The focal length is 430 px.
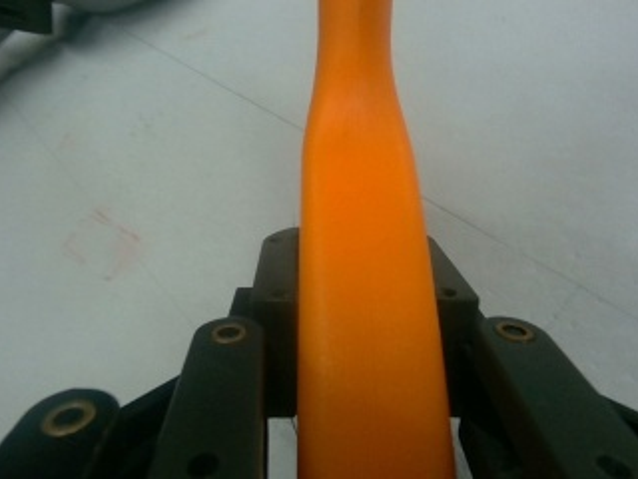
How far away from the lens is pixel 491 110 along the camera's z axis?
0.165 meters

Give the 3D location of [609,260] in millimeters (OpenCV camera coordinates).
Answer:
(85, 6, 129)

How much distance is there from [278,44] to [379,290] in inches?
7.52

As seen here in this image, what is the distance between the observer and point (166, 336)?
16.8 centimetres

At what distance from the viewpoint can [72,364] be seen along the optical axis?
17.8cm

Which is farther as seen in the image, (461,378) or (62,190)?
(62,190)

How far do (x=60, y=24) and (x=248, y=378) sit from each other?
0.380 m

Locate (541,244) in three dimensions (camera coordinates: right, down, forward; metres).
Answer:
(0.070, 0.002, 0.138)

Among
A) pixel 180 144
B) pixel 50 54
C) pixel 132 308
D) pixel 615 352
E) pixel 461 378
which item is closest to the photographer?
pixel 461 378

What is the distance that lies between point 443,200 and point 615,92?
69mm

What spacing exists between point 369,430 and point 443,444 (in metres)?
0.012

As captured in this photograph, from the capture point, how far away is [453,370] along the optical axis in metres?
0.080

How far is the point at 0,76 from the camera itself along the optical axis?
1.062 feet

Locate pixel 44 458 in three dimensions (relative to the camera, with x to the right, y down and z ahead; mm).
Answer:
(-32, 26, 50)

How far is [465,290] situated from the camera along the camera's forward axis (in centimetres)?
8.3

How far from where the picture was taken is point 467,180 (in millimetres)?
156

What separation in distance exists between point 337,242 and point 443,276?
0.079 feet

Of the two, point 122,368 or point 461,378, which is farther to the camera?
point 122,368

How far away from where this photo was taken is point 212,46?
9.75 inches

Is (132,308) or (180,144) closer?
(132,308)

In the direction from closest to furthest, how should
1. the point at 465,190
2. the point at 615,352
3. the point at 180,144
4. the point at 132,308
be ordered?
the point at 615,352 → the point at 465,190 → the point at 132,308 → the point at 180,144

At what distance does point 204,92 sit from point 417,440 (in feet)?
0.696

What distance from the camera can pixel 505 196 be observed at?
14.9 centimetres
